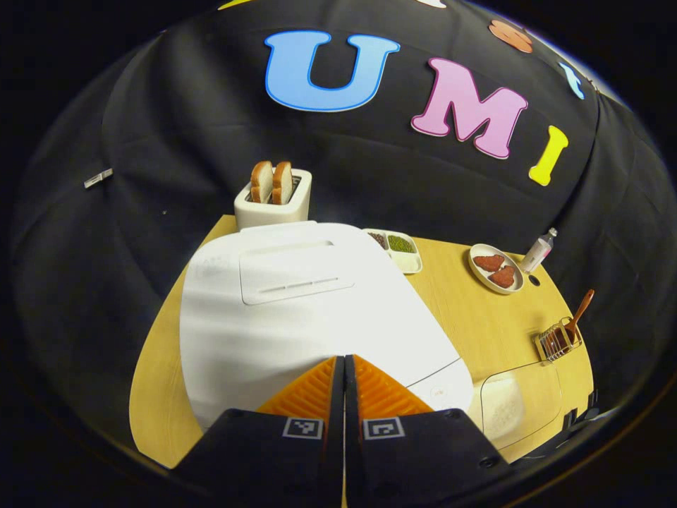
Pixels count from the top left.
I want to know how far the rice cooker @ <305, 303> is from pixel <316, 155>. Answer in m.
About 0.463 meters, straight-line.
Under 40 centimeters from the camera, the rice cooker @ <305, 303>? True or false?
True
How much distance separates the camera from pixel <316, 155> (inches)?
About 20.4 inches.
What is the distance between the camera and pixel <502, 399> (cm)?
25.3 centimeters or so.
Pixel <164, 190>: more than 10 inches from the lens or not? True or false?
True
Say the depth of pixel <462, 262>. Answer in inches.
The depth is 22.2 inches.
